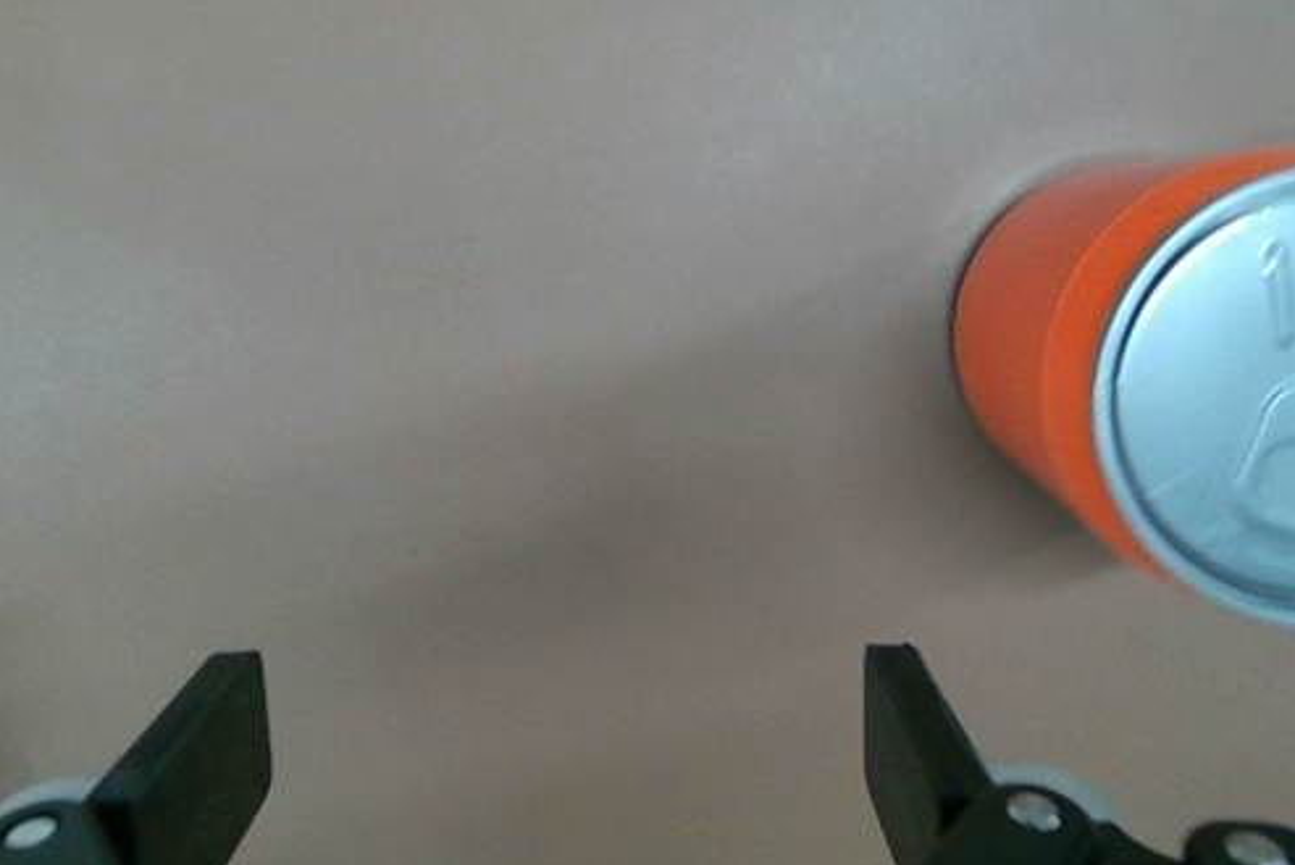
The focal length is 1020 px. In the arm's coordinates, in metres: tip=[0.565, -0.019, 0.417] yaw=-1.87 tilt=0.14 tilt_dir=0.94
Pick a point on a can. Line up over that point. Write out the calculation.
Can: pixel (1259, 382)
Going straight down, the gripper lands at: (705, 345)
Offset right in the image ≈ 0.213 m
Offset up in the image ≈ 0.008 m (as if seen from straight overhead; perspective puts the point's pixel below the landing spot)
Image right, in the arm's axes = (cos(yaw), sin(yaw)) = (cos(-1.87), sin(-1.87)) = (-0.295, -0.956)
Image up, in the arm's axes = (-sin(yaw), cos(yaw)) = (0.956, -0.295)
Move = offset right × image right + offset up × image up = 0.213 × (-0.295, -0.956) + 0.008 × (0.956, -0.295) = (-0.055, -0.206) m
Target = tip + move = (0.565, -0.019) + (-0.055, -0.206) = (0.510, -0.225) m
Distance to move = √((-0.055)² + (-0.206)²) = 0.213 m
Lined up to begin with (within 0.02 m)? 0.213 ≥ 0.02, so no
